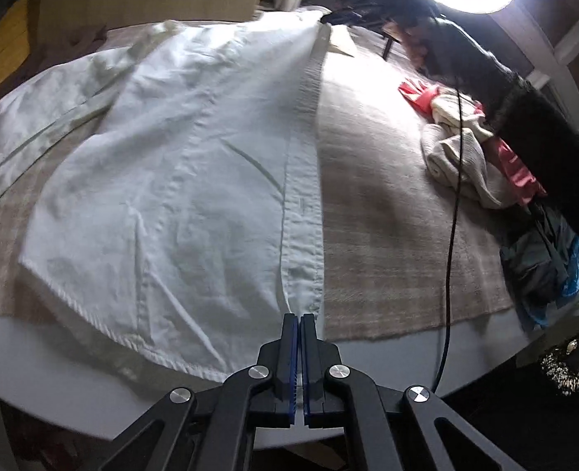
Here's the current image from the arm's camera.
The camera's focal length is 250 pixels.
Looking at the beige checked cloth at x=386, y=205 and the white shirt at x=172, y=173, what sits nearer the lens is the white shirt.
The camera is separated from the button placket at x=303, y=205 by 9.0 inches.
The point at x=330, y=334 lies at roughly 8.0 inches from the camera.
